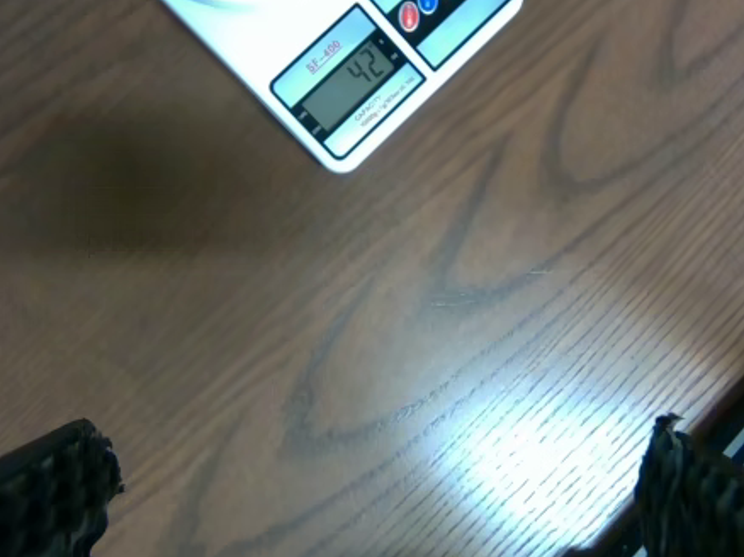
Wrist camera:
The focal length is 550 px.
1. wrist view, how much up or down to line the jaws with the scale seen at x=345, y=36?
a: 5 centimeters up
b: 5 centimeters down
a
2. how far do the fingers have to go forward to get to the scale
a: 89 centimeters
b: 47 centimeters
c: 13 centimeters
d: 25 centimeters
d
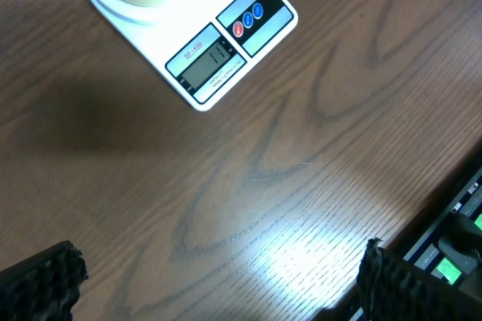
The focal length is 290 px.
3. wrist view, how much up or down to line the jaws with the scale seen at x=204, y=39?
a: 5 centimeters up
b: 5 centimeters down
a
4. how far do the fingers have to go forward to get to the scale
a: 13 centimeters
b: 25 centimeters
b
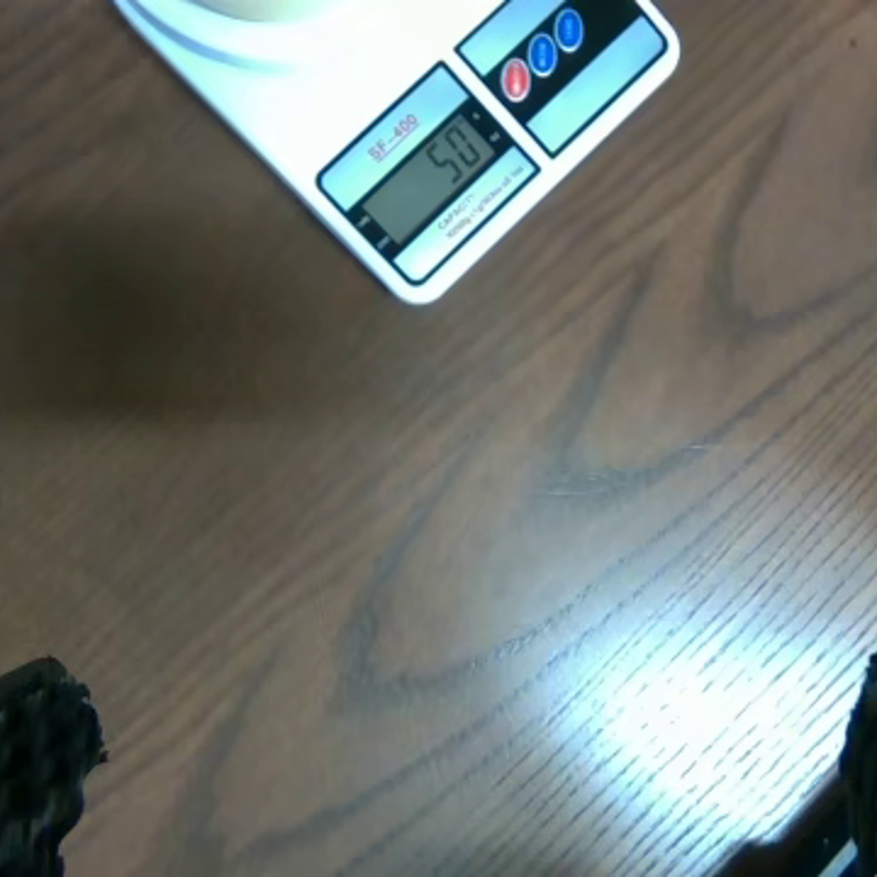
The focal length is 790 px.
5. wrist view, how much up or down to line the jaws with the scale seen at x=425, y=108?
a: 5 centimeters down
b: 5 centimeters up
b
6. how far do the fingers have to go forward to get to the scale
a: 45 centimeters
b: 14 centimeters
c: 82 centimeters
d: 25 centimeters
d
